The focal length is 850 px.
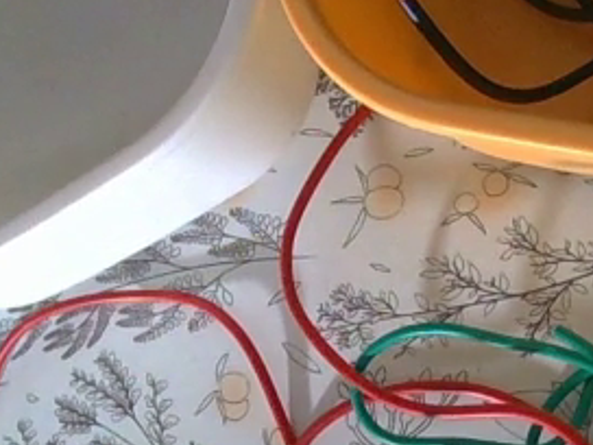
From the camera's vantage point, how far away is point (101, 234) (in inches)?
8.61

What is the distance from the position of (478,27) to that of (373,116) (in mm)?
37

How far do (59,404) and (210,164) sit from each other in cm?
9.9

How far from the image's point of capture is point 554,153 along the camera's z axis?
0.508 ft

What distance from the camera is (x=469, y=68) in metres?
0.173

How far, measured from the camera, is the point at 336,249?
233mm

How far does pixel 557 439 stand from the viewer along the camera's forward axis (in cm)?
19.0

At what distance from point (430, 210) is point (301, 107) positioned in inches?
1.71

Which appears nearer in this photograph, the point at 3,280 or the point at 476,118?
the point at 476,118

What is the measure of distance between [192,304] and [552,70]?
11.8cm

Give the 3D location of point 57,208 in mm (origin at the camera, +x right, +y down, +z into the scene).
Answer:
(-51, -3, 190)

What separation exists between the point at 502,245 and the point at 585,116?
0.124 ft

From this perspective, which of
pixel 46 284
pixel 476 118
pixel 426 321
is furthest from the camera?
pixel 46 284

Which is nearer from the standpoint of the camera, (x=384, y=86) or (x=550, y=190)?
(x=384, y=86)

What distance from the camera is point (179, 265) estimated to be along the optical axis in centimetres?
25.2

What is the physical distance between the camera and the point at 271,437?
0.229 m

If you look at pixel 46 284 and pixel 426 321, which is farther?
pixel 46 284

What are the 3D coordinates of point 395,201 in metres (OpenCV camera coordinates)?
(0.027, -0.005, 0.229)

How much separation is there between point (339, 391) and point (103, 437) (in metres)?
0.075

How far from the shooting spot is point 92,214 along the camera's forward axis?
201 millimetres

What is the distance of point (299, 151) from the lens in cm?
24.4

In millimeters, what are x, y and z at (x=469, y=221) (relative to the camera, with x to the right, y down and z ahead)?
(45, 0, 219)

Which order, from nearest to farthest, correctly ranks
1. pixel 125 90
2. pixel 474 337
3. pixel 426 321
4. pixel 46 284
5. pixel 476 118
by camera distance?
pixel 476 118 → pixel 474 337 → pixel 426 321 → pixel 46 284 → pixel 125 90
